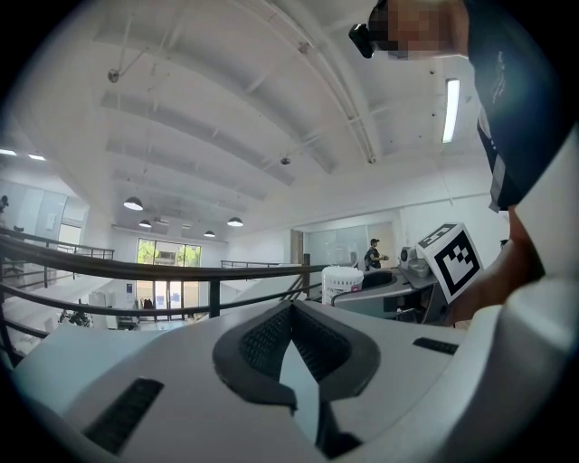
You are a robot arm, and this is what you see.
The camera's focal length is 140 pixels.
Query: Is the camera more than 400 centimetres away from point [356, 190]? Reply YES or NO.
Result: NO
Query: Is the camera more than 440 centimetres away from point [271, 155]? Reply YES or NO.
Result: NO
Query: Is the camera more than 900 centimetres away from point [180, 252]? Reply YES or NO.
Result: NO
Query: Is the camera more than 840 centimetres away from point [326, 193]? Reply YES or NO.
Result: NO
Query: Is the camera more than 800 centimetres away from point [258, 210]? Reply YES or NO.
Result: NO
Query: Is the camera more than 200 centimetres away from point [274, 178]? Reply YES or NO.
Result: YES
